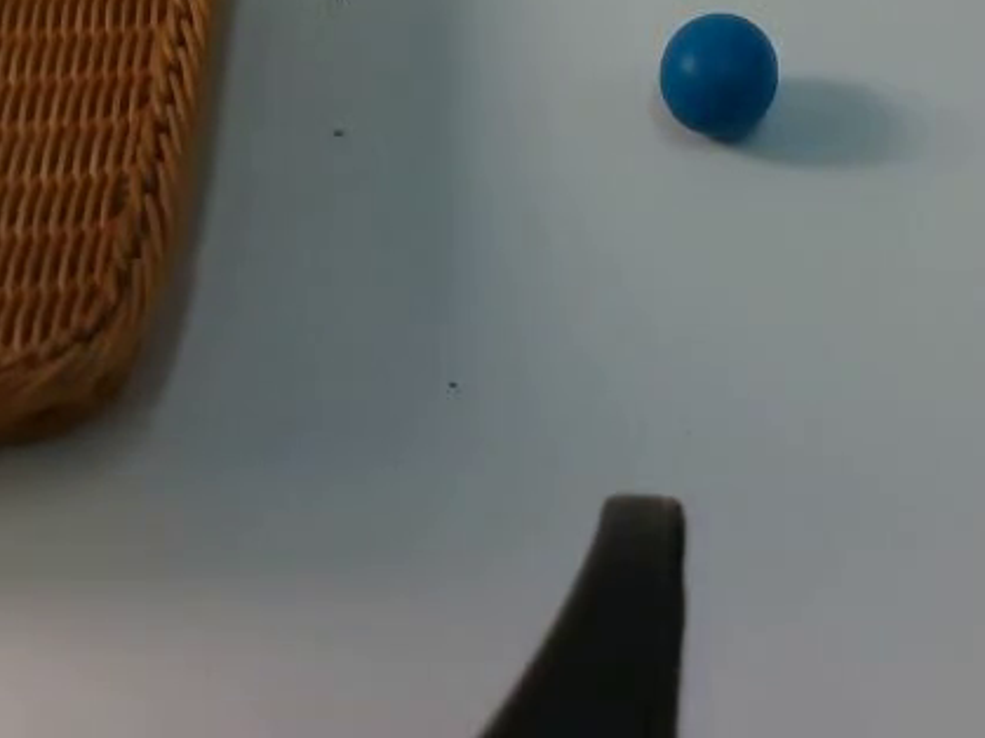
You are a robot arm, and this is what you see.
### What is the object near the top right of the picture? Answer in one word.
Ball

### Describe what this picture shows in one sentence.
A pale surface with a small blue ball at the upper right, part of a brown wicker basket at the upper left, and a dark gripper finger reaching in from the bottom.

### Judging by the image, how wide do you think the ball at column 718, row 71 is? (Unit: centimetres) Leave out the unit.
4.1

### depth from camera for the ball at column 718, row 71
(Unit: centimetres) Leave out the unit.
47.5

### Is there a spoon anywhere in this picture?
No, there isn't.

